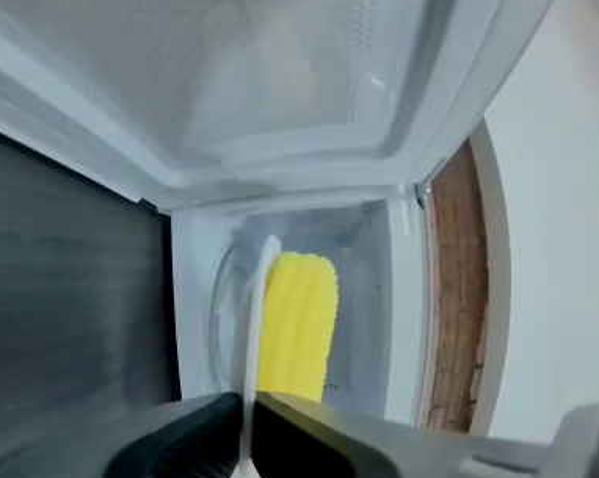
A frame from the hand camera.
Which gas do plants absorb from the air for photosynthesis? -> Carbon dioxide
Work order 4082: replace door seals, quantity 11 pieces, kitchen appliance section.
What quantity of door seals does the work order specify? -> 11 pieces
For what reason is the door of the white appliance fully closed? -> It is not closed; the door is open.
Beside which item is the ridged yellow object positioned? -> A thin white item resembling a plate
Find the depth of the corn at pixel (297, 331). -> 5.1 inches
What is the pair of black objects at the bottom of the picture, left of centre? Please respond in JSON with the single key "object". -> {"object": "gripper fingers"}
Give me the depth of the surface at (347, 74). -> 4.0 inches
